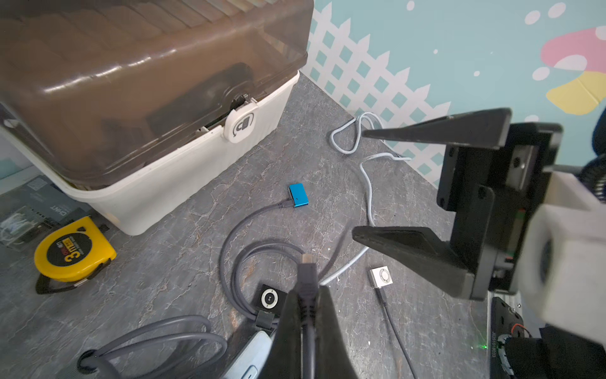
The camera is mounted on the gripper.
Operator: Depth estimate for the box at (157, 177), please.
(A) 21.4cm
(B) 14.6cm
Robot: (A)
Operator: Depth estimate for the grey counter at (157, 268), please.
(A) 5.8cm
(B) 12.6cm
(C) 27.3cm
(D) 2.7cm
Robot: (C)
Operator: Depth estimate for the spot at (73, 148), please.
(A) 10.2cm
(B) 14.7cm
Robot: (B)
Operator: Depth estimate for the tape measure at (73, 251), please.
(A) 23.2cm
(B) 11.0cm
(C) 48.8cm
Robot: (A)
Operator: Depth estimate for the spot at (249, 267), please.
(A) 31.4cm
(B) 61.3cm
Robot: (A)
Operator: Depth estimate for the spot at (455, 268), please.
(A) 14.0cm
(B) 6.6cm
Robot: (A)
